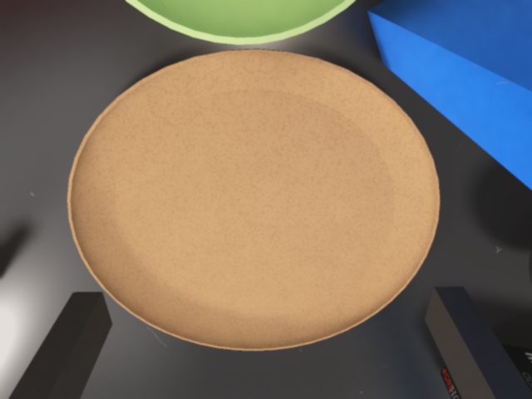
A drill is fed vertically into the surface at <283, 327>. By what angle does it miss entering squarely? Around 20°
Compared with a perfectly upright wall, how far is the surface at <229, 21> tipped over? Around 21°
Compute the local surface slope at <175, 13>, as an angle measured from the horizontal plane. Around 80°
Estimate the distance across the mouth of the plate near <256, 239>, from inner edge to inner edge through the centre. Around 6.0 inches
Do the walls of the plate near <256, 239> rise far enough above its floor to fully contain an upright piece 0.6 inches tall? No
